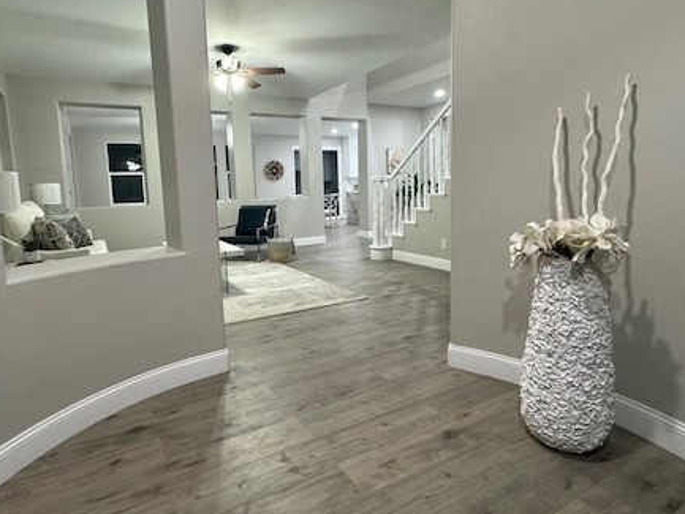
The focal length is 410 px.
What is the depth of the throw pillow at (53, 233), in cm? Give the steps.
Edge pixels: (27, 241), (72, 241)
Real size ≈ 36.2 cm
Apparent size = 72 − 27 = 45 px
Distance = focal length × real size ÷ apparent size = 410 × 36.2 ÷ 45 = 329.8 cm
